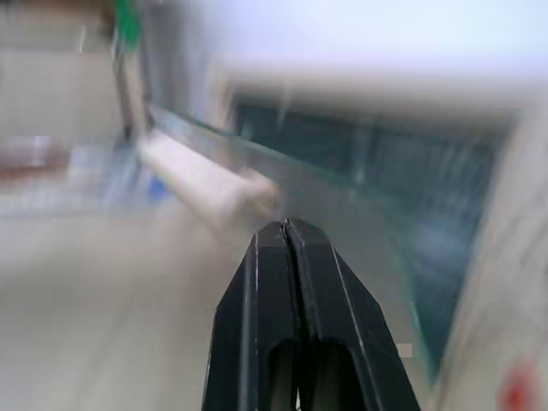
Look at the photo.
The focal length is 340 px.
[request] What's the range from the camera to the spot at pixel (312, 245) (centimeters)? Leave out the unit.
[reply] 7.5
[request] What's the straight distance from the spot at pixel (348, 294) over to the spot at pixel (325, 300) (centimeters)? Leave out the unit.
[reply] 0.5
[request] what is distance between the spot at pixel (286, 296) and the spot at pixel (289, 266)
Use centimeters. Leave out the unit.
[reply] 0.9
